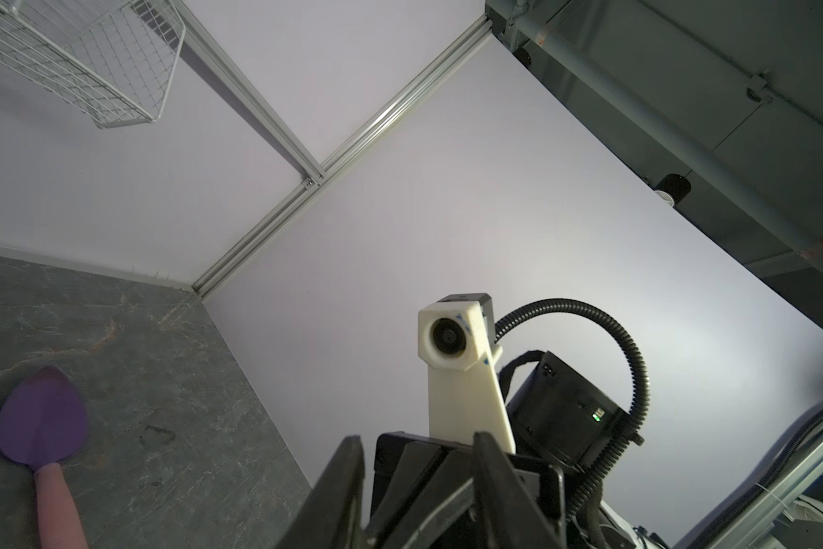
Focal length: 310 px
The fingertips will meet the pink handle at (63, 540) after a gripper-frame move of twelve inches left, nine inches down and three inches forward.
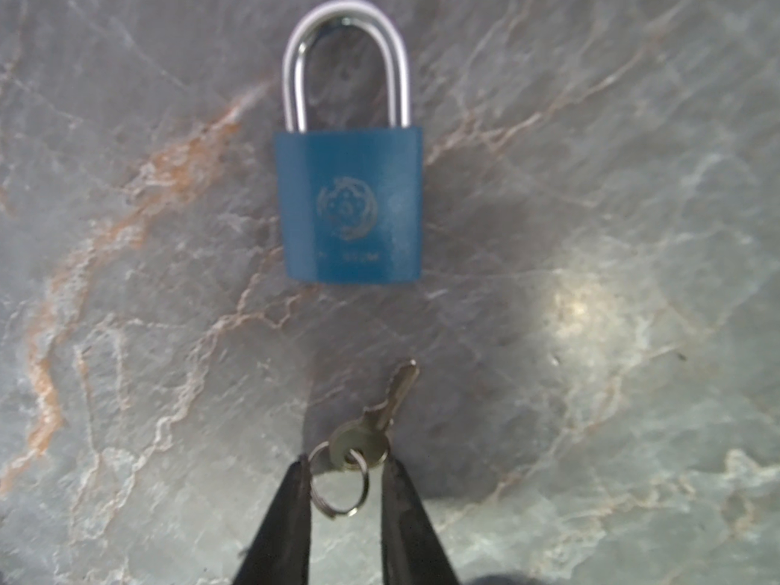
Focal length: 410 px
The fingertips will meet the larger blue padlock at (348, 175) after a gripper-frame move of zero inches right, three inches up and zero inches forward.
